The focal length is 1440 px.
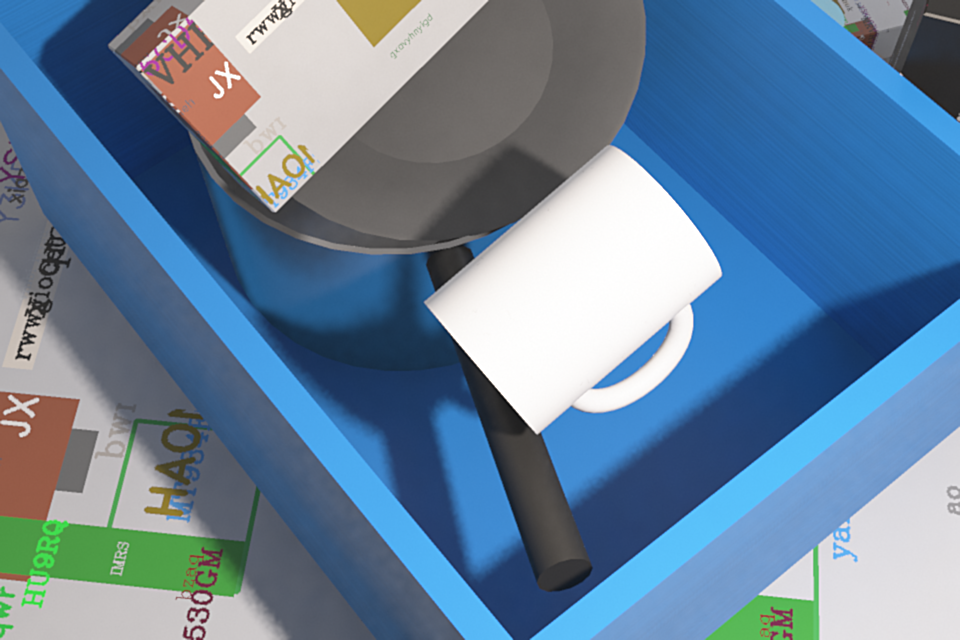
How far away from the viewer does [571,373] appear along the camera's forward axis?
52.6cm

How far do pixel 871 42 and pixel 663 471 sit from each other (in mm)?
293

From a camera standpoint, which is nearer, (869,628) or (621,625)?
(621,625)

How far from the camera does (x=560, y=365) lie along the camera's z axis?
52.2 cm

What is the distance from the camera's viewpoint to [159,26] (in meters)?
0.583

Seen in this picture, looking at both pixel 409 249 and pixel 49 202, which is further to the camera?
pixel 49 202

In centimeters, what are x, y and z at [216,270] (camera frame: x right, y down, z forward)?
(-14.0, -2.6, 76.3)

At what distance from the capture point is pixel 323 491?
0.556m

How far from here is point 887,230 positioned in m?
0.665

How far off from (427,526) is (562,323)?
0.206m

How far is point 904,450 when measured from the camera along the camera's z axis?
657mm

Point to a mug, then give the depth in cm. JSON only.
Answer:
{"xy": [581, 292], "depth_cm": 51.8}

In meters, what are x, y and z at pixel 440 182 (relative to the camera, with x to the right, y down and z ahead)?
(-0.018, -0.063, 0.658)

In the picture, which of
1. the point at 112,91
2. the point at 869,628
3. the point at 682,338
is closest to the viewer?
the point at 682,338

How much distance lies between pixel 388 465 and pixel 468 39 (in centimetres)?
21.0

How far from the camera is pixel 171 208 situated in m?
0.783

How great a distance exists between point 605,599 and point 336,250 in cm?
21.4

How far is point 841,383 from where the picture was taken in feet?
2.394
